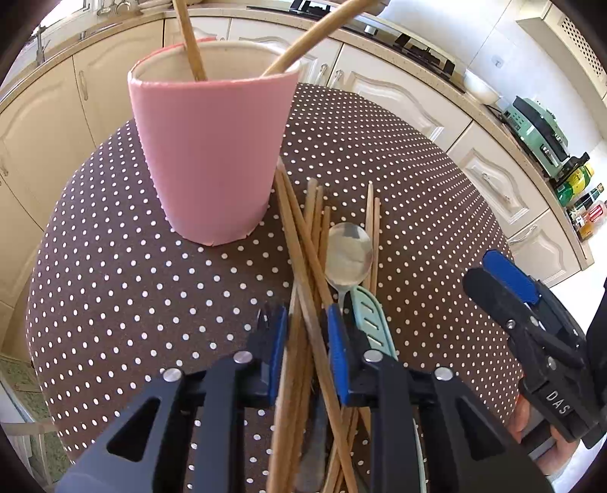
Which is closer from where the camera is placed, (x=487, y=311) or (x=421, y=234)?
(x=487, y=311)

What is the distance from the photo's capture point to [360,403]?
6.6 centimetres

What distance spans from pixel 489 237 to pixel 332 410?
0.296 m

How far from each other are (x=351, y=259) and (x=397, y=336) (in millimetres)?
65

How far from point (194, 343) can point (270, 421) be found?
2.43 inches

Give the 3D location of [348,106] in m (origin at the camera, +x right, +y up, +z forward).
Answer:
(0.062, 0.212, 0.284)

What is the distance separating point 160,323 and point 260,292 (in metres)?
0.065

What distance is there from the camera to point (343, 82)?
525 millimetres

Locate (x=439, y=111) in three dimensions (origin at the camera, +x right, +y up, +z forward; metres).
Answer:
(0.355, 0.379, 0.460)

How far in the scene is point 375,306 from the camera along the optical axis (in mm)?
138

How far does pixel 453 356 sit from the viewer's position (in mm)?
152

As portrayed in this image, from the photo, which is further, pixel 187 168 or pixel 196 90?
pixel 187 168

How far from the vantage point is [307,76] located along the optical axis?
0.551 metres

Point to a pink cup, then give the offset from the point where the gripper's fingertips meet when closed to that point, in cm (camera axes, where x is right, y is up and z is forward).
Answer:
(208,155), offset (-4.1, 7.7, -4.3)

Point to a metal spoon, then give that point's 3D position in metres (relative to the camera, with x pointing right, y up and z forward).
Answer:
(349,254), at (0.029, 0.000, 0.154)

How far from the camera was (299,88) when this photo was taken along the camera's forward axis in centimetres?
27.8

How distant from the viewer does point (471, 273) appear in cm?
10.1

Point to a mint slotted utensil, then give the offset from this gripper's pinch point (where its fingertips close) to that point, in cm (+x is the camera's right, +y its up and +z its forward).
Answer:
(370, 322), offset (3.8, -0.6, -0.1)

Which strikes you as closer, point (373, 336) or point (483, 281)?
point (483, 281)

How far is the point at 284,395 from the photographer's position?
106mm

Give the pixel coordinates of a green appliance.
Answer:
[538, 128]
